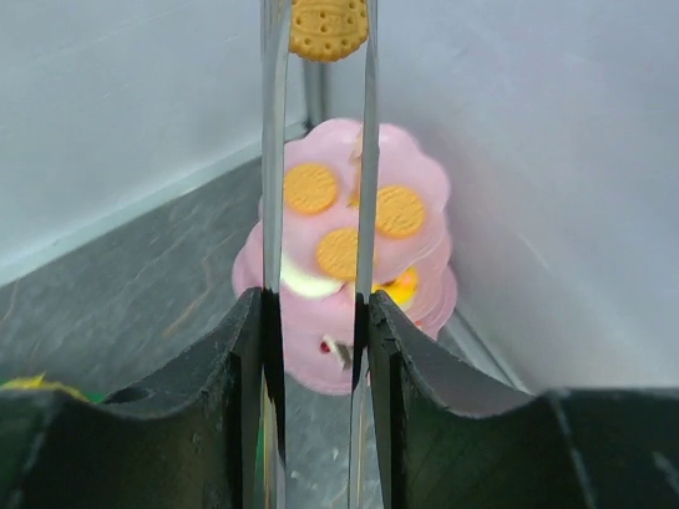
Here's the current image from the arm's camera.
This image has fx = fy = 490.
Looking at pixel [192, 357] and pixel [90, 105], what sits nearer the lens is pixel [192, 357].
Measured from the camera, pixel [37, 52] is 43.6cm away.
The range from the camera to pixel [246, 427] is 10.5cm.
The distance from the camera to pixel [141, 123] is 56.6cm.
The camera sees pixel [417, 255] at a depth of 39.2cm.
